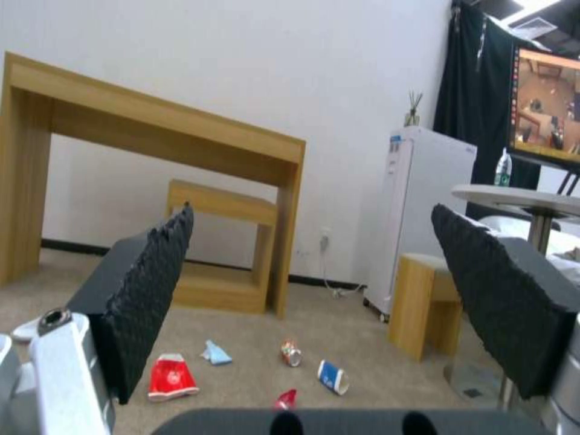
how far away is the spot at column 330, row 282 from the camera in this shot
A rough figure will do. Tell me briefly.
2.4 metres from the camera.
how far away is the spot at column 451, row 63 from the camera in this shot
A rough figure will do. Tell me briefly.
2.5 metres from the camera.
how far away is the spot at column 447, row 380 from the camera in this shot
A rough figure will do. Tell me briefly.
1.4 metres from the camera.
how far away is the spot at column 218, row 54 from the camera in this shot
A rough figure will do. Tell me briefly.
2.0 metres from the camera.
